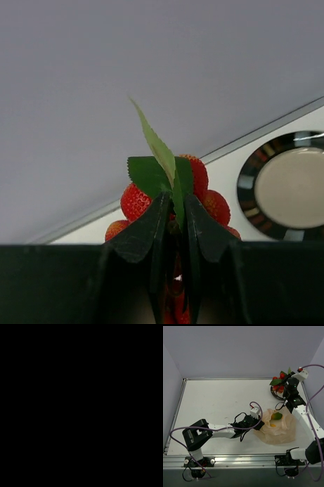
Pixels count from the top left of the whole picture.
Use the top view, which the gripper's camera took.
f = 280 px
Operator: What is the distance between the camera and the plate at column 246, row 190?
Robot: 500mm.
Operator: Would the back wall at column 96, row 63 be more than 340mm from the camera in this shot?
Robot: Yes.
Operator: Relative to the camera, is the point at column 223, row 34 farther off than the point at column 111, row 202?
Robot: No.
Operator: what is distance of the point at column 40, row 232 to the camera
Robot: 761mm.
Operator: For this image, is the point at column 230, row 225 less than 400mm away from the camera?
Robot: No.
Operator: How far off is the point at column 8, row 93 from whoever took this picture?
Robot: 461mm.
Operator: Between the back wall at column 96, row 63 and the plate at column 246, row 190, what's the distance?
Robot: 339mm.
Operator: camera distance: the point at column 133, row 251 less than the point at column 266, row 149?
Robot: Yes.
